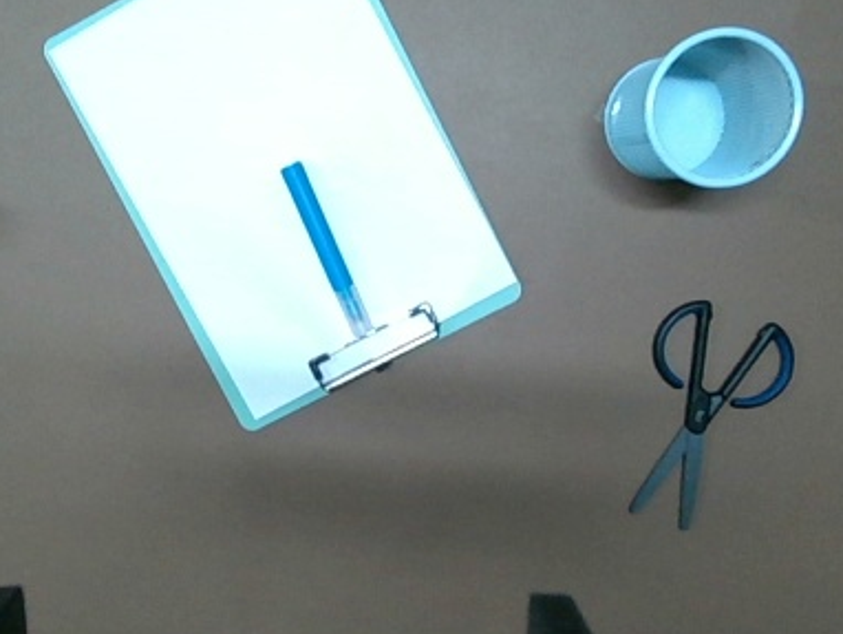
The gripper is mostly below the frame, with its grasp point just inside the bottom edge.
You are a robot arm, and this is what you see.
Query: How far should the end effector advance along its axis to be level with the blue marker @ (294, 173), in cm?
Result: 43.3 cm
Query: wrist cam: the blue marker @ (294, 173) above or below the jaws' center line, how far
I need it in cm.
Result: up: 9.9 cm
